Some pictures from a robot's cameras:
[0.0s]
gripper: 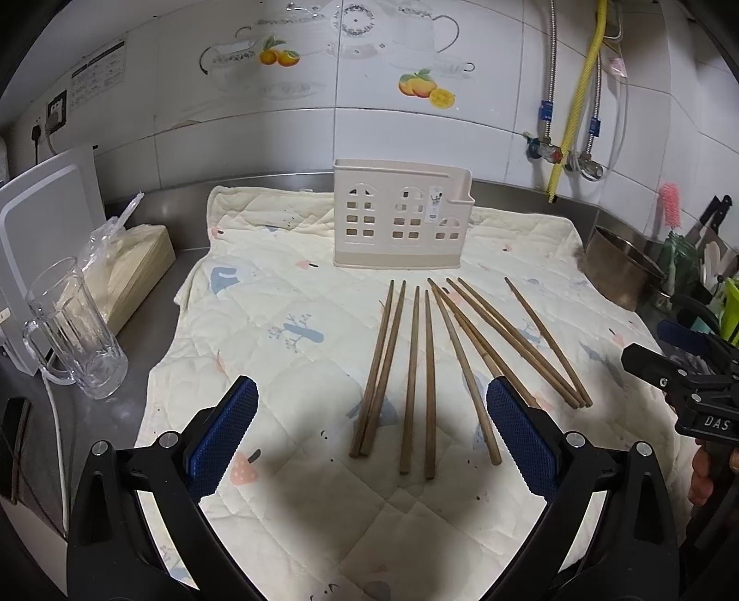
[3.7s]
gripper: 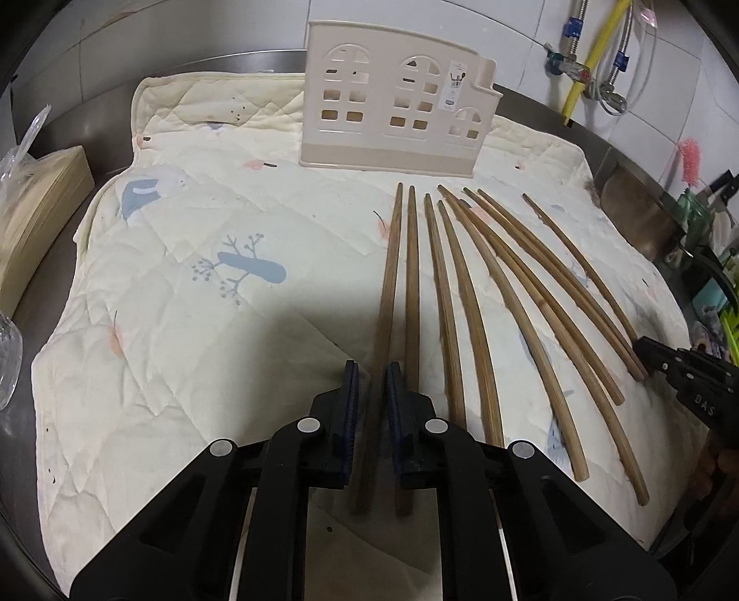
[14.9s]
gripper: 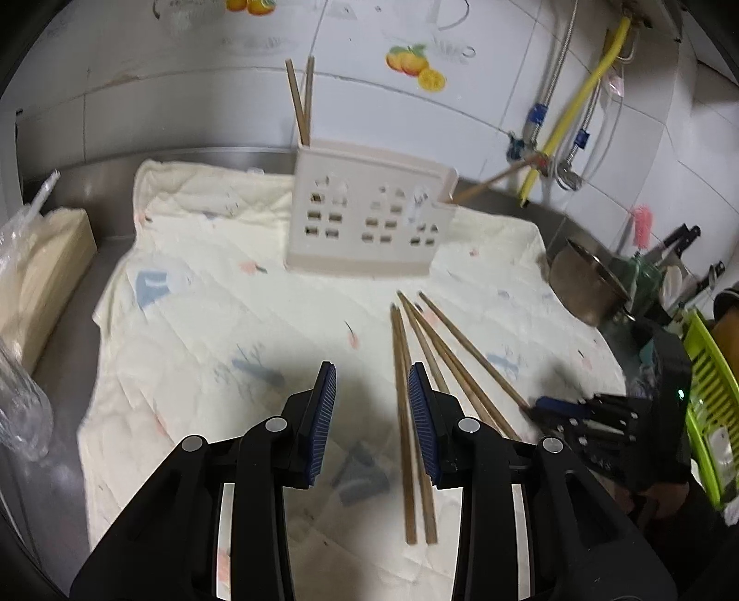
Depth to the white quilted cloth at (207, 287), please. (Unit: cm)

approx. 26.0cm

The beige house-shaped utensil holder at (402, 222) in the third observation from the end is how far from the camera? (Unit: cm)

approx. 36.8cm

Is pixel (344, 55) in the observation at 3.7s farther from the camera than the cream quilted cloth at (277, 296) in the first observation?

nope

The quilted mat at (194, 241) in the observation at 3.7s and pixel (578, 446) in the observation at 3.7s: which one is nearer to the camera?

pixel (578, 446) in the observation at 3.7s

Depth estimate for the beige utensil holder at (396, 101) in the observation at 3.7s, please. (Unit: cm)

approx. 20.7cm

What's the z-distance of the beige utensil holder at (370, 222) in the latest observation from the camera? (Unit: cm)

approx. 29.8cm

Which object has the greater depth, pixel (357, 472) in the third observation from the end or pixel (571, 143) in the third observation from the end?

pixel (571, 143) in the third observation from the end

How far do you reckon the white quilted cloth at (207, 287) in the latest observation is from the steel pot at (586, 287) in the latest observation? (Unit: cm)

approx. 55.7cm

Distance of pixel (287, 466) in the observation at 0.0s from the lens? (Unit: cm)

approx. 17.6cm

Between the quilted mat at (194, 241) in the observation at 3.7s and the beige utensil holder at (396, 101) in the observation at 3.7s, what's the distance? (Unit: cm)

approx. 20.1cm

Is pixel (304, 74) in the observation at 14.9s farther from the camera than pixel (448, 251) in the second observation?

yep

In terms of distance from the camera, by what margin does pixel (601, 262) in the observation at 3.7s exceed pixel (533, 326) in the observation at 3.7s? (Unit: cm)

approx. 7.7cm

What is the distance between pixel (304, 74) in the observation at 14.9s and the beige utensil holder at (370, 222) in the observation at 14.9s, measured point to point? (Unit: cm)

approx. 22.2cm

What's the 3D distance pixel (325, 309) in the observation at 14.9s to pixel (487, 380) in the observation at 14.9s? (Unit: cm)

approx. 18.3cm

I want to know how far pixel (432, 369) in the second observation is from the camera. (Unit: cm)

approx. 13.5cm

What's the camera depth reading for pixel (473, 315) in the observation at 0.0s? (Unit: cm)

approx. 33.3cm

